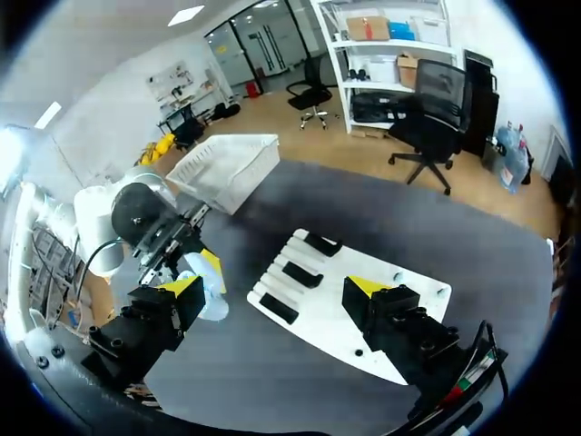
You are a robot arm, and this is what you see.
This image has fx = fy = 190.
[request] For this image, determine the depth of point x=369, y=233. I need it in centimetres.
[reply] 30.7 cm
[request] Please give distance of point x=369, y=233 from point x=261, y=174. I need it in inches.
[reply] 12.0 in
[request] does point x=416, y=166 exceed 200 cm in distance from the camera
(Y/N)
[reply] N
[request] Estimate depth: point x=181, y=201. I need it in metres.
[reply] 0.580 m
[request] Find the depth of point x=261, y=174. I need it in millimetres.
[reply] 493 mm
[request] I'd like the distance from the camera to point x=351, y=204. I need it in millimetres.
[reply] 359 mm
